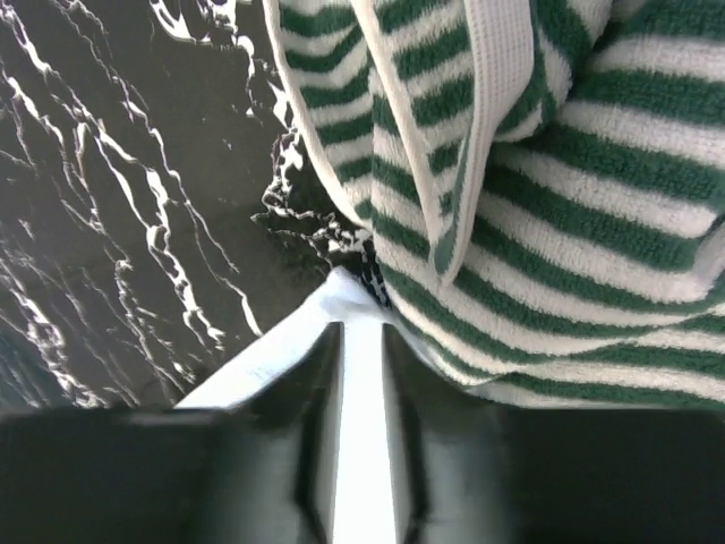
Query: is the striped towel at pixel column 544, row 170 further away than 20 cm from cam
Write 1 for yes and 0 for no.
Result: 0
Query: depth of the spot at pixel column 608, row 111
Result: 10.5 cm
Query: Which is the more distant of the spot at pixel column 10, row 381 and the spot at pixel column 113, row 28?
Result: the spot at pixel column 10, row 381
